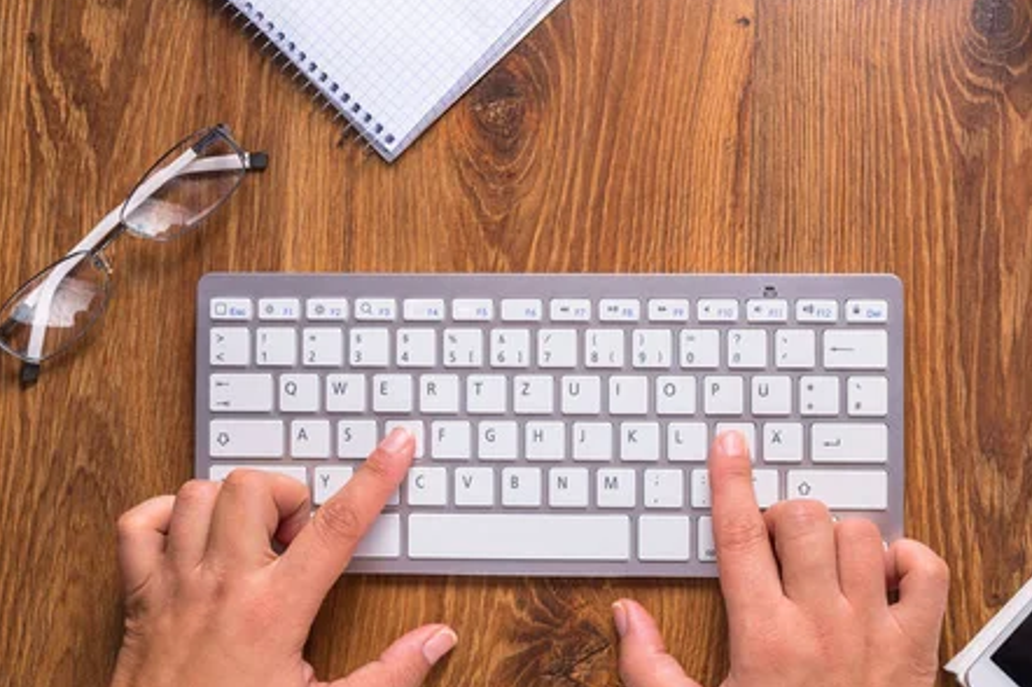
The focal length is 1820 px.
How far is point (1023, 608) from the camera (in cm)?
72.7
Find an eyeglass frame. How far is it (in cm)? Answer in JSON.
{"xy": [120, 227], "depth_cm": 75.2}
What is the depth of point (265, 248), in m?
0.75
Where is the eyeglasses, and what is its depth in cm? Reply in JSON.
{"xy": [138, 216], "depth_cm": 74.8}
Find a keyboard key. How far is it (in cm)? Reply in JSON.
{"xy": [519, 536], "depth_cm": 73.0}
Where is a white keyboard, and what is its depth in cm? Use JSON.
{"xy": [554, 407], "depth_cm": 73.2}
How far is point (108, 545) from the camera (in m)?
0.75
